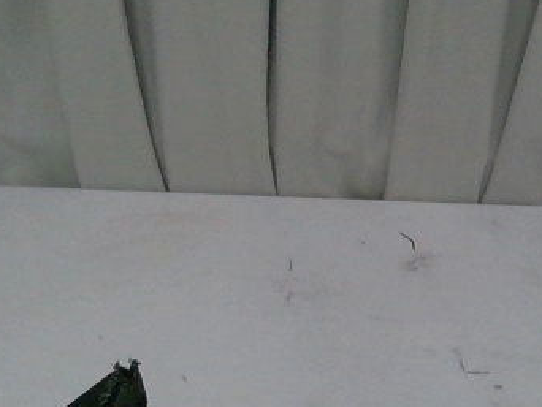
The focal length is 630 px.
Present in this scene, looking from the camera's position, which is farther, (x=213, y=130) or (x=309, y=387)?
(x=213, y=130)

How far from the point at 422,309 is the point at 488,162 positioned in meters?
0.218

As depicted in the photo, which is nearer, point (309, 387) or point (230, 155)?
point (309, 387)

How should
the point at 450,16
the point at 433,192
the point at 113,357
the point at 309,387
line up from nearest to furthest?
1. the point at 309,387
2. the point at 113,357
3. the point at 450,16
4. the point at 433,192

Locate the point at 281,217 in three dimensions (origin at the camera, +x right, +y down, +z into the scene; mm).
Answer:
(12, 16, 670)

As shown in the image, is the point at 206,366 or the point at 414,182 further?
the point at 414,182

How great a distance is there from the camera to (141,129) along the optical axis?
0.670 meters

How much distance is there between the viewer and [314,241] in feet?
2.057

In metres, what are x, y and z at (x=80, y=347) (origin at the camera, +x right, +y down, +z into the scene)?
(-0.146, 0.112, 0.498)

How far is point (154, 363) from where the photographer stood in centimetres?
48.0

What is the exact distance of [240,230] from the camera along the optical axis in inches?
25.61

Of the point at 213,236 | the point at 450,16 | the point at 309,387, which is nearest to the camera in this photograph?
the point at 309,387

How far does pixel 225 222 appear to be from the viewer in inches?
26.14

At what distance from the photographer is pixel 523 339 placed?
19.35 inches

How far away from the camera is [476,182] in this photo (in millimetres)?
674

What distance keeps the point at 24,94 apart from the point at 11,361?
306mm

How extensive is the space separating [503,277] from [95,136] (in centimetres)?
43.3

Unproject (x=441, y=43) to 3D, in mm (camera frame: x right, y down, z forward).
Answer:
(159, -149, 583)

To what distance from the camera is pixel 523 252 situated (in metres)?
0.604

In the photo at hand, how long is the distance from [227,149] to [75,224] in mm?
172

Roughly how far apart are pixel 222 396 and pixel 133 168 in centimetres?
33.1

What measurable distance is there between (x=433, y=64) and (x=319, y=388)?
326 mm

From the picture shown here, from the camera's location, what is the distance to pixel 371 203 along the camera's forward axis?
697mm
